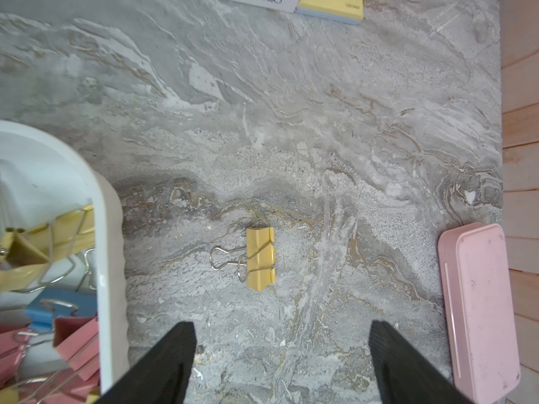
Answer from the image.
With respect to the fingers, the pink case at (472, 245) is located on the right.
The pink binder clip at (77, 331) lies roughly fifteen centimetres from the fingertips.
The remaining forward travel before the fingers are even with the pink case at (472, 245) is seventeen centimetres.
